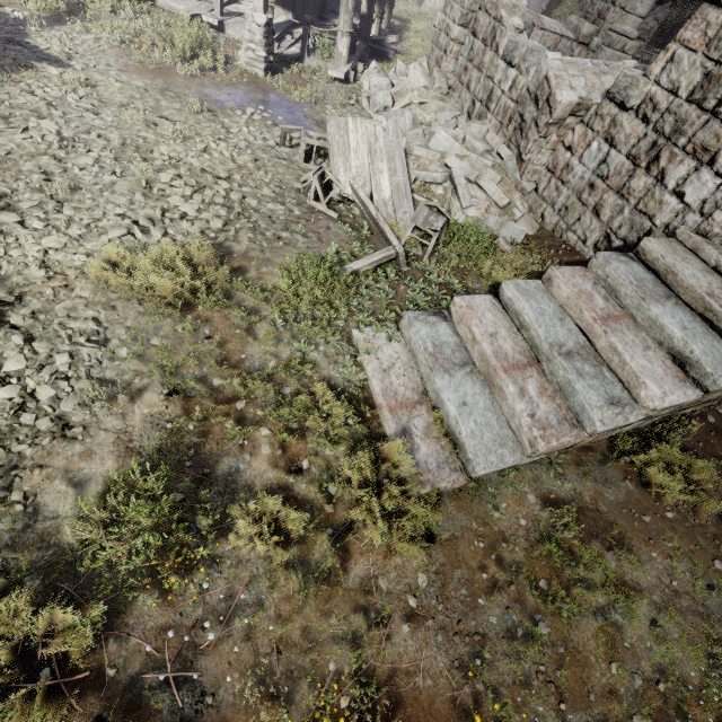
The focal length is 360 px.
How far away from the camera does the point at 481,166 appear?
804 cm

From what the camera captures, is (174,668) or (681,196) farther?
(681,196)

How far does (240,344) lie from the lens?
14.8ft

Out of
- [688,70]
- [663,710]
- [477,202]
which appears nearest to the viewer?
[663,710]

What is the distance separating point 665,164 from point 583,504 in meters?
5.57

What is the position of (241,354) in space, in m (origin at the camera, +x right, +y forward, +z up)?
(-1.46, 4.41, 0.08)

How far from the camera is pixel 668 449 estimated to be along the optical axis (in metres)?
4.75

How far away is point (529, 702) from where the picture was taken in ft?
11.1

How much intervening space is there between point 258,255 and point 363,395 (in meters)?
2.77

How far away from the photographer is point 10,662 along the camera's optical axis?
2477mm

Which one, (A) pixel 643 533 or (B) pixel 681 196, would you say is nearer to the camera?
(A) pixel 643 533

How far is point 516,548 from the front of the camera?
13.2ft

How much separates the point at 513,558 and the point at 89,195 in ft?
24.5

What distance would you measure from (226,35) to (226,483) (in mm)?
13564

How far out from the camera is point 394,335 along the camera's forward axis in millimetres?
5176

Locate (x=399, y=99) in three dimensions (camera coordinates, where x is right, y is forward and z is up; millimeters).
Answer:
(1091, 10117, 7319)

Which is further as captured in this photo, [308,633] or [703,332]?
[703,332]

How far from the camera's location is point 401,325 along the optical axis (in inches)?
209

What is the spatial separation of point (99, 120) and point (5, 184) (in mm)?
2437

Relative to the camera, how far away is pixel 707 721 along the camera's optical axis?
341 centimetres

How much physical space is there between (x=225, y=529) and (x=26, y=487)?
167 centimetres

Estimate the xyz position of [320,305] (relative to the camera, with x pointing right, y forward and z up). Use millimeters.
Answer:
(-543, 4891, 757)

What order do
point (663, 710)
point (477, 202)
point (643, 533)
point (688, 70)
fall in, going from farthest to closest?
point (477, 202)
point (688, 70)
point (643, 533)
point (663, 710)
